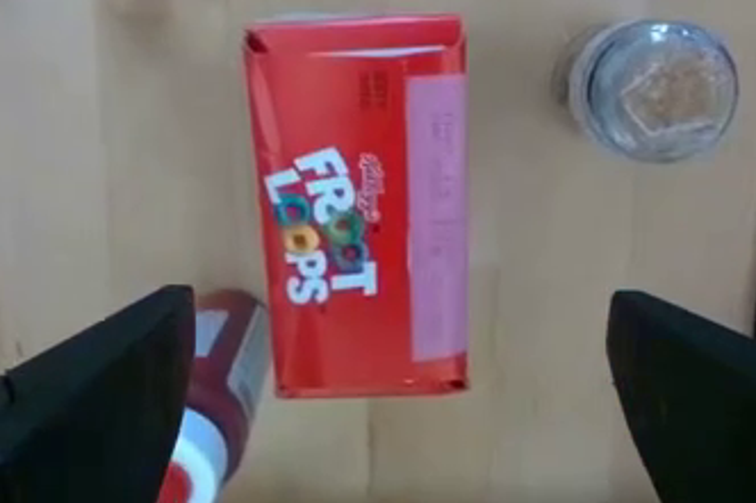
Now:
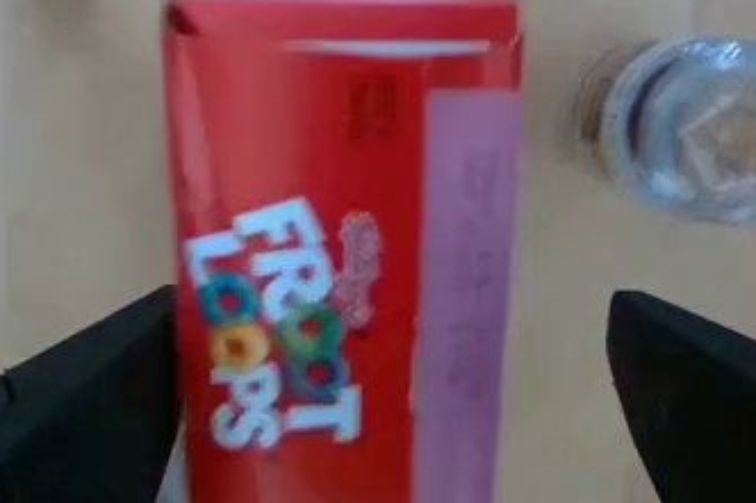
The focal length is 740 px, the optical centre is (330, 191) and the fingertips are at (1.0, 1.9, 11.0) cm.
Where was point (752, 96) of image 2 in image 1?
[672, 64]
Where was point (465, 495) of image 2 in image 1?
[448, 330]
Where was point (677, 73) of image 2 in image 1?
[617, 50]
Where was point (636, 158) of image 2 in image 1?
[594, 114]
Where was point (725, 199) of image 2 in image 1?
[660, 142]
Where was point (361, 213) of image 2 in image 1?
[368, 155]
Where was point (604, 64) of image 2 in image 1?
[575, 44]
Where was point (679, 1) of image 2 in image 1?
out of view
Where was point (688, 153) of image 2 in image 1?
[627, 109]
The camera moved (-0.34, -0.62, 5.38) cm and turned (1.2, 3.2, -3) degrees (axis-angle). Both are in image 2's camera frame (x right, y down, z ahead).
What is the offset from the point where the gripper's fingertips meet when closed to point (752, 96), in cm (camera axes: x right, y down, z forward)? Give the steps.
Match in image 1: (672, 64)
Lens distortion: small
Corrected for the turn = (672, 64) rotated by (-1.2, -3.2, 3) degrees = (628, 99)
Disparity in x = 628 - 752 = -124 px
Pixels from centre = 628 - 330 = 298 px
Depth = (focal length · move right - pixels from centre · move ahead) / disparity = (740 · (-0.34) - 298 · 5.38) / (-124) = (-251.6 - 1603.24) / (-124) = -1854.84 / (-124) = 15.0 cm
Right of the camera = (x - centre x) · depth / focal length = (752 - 330) · 15.0 / 740 = 8.6 cm
Down from the camera = (y - centre y) · depth / focal length = (96 - 191) · 15.0 / 740 = -1.9 cm
Offset = (right, down, depth) - fingertips = (8.6, -1.9, 15.0) - (1.0, 1.9, 11.0) = (7.6, -3.8, 4.0) cm
Between the fingers? no
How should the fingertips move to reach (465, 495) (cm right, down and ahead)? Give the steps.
Match in image 1: (448, 330)
Lens distortion: small
Corrected for the turn = (448, 330) rotated by (-1.2, -3.2, 3) degrees = (399, 350)
Disparity in y = 350 - 495 = -145 px
Pixels from centre = 350 - 191 = 159 px
Depth = (focal length · move down - pixels from centre · move ahead) / disparity = (740 · (-0.62) - 159 · 5.38) / (-145) = (-458.8 - 855.42) / (-145) = -1314.22 / (-145) = 9.1 cm
Right of the camera = (x - centre x) · depth / focal length = (465 - 330) · 9.1 / 740 = 1.7 cm
Down from the camera = (y - centre y) · depth / focal length = (495 - 191) · 9.1 / 740 = 3.7 cm
Offset = (right, down, depth) - fingertips = (1.7, 3.7, 9.1) - (1.0, 1.9, 11.0) = (0.7, 1.8, -1.9) cm
Between the fingers? maybe
